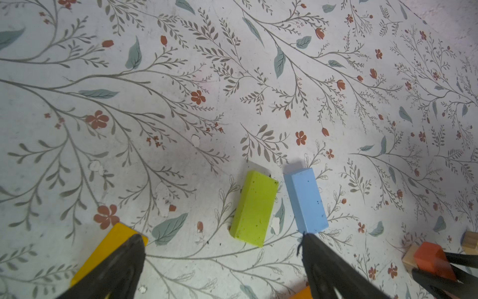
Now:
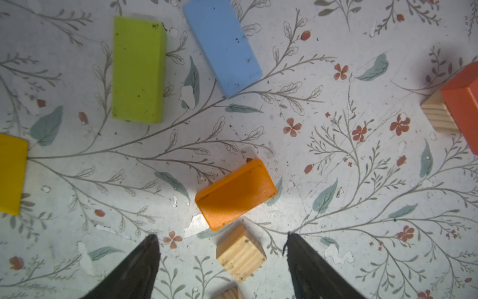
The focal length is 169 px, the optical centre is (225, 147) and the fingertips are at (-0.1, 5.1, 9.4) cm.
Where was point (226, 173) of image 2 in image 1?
[291, 293]
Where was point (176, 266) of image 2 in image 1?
out of view
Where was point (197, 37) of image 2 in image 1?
[295, 193]
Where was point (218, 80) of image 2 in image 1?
[303, 223]
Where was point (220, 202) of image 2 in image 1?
out of view
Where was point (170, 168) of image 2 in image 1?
[253, 282]
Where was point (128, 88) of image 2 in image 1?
[251, 219]
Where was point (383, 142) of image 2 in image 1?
[384, 282]
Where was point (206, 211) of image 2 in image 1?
out of view
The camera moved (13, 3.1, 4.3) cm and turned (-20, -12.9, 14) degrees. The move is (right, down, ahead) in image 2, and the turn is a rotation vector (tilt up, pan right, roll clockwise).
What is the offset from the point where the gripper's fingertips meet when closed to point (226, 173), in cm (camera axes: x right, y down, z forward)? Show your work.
In image 1: (291, 293)
Lens distortion: small
Without the rotation = (291, 293) rotated by (20, 12.9, -14) degrees = (347, 201)
Parallax in x = 347 - 226 = 121 px
Pixels from centre = 347 - 225 = 122 px
Depth = (focal length · move right - pixels from centre · move ahead) / parallax = (169 · 13 - 122 · 4.3) / 121 = (2197 - 524.6) / 121 = 1672.4 / 121 = 13.8 cm
Right of the camera ≈ 0.1 cm
Down from the camera ≈ 1.9 cm
Offset = (right, down, depth) - fingertips = (0.1, 1.9, 13.8) - (-0.1, 5.1, 9.4) = (0.2, -3.2, 4.4) cm
Would the fingertips close on that exact spot? no
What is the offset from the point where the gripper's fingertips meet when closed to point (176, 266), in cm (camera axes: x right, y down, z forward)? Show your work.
In image 1: out of view, so can't triangulate
Depth ≈ 14.8 cm
Right of the camera ≈ -4.3 cm
Down from the camera ≈ 9.8 cm
Offset = (right, down, depth) - fingertips = (-4.3, 9.8, 14.8) - (-0.1, 5.1, 9.4) = (-4.2, 4.7, 5.4) cm
Would the fingertips close on that exact spot? no
